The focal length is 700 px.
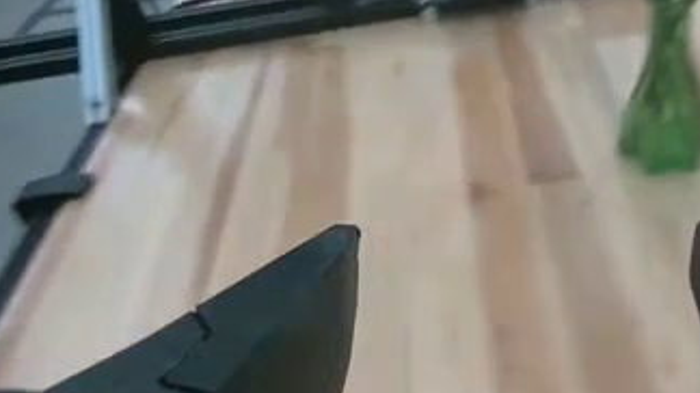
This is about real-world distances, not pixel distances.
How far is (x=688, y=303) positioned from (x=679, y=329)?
0.019m

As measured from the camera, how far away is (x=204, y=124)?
64.6 cm

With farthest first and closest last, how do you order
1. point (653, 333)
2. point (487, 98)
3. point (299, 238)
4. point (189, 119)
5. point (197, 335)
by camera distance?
point (189, 119) → point (487, 98) → point (299, 238) → point (653, 333) → point (197, 335)

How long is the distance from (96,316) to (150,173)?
5.79 inches

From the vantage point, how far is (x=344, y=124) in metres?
0.597

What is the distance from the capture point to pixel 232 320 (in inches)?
3.00

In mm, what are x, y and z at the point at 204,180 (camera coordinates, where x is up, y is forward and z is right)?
(14, 583, -113)

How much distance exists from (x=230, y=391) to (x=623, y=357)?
0.348 m

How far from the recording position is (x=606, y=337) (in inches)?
14.96

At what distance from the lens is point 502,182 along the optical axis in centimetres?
49.6

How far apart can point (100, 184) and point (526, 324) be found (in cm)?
37.7

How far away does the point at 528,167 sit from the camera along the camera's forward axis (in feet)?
1.645

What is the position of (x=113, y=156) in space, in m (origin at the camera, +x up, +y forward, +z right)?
(0.036, 0.639, -0.199)

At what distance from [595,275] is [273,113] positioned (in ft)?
1.084

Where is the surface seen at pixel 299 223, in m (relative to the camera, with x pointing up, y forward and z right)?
(-0.018, 0.514, -0.034)

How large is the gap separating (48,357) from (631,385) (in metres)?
0.350

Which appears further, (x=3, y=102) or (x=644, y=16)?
(x=3, y=102)

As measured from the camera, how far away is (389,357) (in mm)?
410

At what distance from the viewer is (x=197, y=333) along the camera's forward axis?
0.242 ft

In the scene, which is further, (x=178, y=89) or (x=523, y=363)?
(x=178, y=89)

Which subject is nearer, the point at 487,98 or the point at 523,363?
the point at 523,363

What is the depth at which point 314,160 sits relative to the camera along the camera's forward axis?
566 millimetres

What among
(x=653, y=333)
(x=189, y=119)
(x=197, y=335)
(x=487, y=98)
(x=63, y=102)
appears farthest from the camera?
(x=63, y=102)
